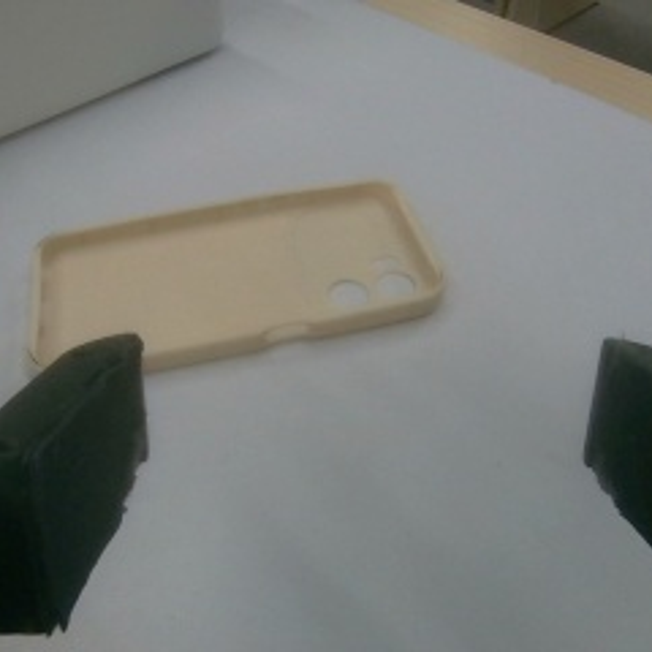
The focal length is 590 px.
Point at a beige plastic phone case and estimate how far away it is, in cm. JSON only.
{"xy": [226, 278], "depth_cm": 25.7}
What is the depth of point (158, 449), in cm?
20.7
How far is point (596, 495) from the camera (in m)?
0.19
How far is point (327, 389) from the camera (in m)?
0.22
